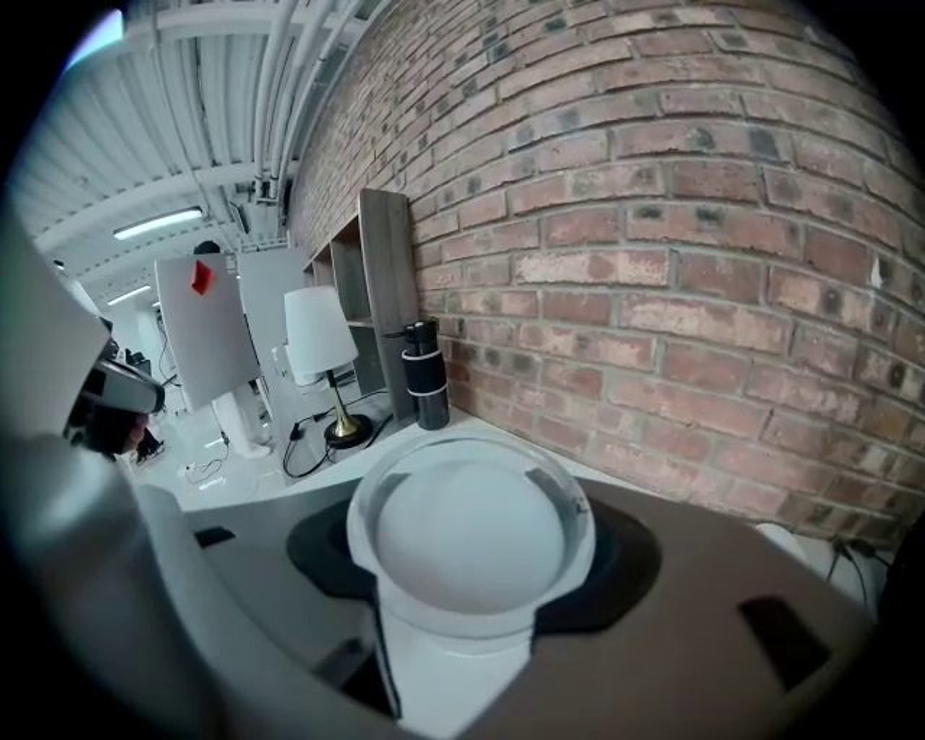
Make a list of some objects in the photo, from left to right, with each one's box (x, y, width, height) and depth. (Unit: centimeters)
1. white table lamp: [285, 286, 86, 163], 39.7 cm
2. gray wooden shelf: [304, 189, 115, 236], 45.1 cm
3. black cylindrical bottle: [403, 319, 46, 112], 44.0 cm

